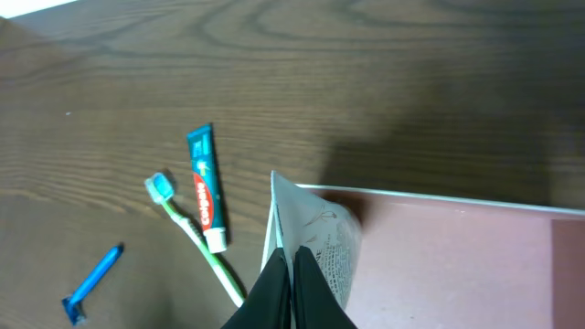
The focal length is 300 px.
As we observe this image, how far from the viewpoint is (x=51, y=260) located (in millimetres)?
423

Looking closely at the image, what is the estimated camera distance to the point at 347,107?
297 millimetres

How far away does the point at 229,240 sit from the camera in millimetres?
320

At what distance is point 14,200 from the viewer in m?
0.484

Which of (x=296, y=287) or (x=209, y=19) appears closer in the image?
(x=296, y=287)

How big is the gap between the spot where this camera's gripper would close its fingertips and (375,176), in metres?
0.198

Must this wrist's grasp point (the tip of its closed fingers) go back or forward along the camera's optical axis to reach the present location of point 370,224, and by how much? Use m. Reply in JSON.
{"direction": "forward", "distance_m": 0.173}

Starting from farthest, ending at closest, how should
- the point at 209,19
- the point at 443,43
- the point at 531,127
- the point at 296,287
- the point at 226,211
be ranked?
the point at 209,19
the point at 226,211
the point at 443,43
the point at 531,127
the point at 296,287

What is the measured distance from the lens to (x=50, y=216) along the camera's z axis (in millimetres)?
441

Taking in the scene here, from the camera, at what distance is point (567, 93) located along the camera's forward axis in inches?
9.09

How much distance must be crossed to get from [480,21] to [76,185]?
53.8cm

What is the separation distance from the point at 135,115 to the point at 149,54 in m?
0.092

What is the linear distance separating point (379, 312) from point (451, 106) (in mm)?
190

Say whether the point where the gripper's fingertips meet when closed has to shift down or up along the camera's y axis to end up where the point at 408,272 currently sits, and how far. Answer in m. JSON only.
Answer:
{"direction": "down", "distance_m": 0.058}

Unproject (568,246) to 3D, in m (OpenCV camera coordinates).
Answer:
(0.202, 0.060, 0.213)

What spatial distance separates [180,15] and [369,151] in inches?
12.95

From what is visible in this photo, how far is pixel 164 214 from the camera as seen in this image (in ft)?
1.179

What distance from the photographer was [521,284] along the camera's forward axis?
21.9 cm

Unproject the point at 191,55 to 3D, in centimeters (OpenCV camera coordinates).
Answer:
(-13.0, -14.3, 39.1)

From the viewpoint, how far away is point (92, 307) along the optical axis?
0.377 meters

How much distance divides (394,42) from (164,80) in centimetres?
29.4

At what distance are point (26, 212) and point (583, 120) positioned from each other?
69.6 cm

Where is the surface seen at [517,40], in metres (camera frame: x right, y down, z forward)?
(0.194, -0.104, 0.250)

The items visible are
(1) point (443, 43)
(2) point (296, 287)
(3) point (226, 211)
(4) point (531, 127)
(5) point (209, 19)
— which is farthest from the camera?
(5) point (209, 19)

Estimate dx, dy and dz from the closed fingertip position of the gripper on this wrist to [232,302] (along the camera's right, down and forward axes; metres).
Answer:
(-0.059, 0.110, 0.211)

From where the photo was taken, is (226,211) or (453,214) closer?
(453,214)

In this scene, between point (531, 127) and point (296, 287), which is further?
point (531, 127)
